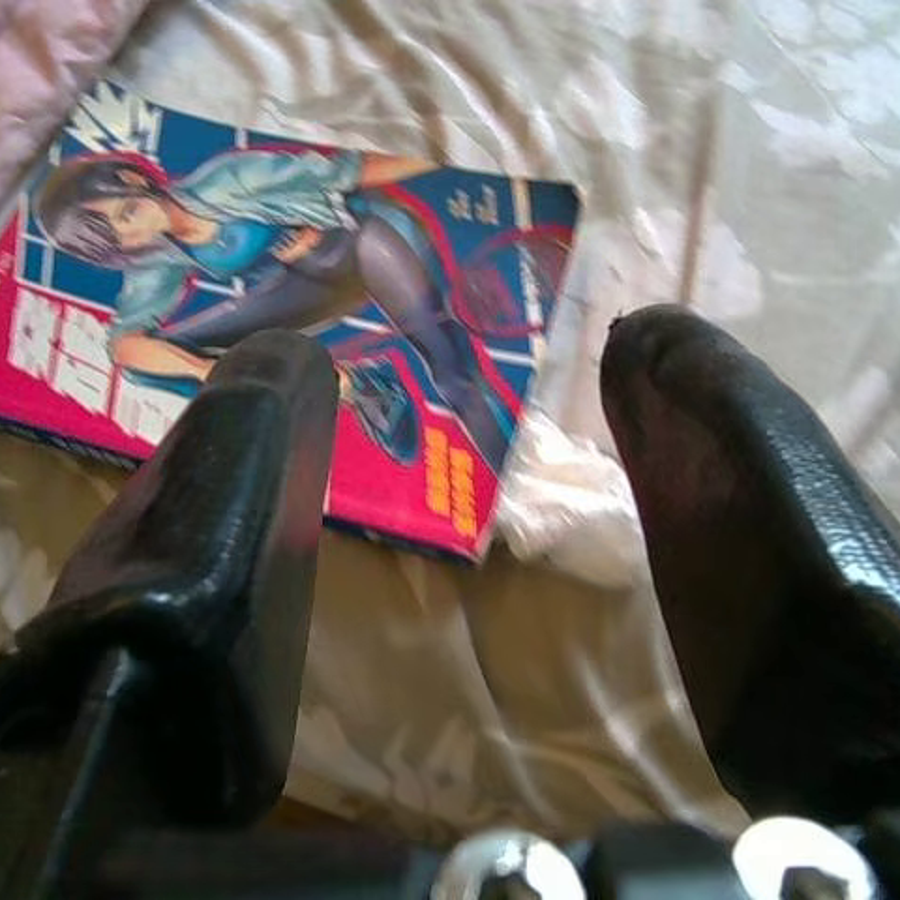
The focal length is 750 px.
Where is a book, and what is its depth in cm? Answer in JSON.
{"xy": [169, 233], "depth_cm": 28.2}
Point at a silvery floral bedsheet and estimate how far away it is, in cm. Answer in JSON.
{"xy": [831, 177], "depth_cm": 31.8}
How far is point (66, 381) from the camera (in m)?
0.255
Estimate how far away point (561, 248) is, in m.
0.278
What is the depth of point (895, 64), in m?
0.350
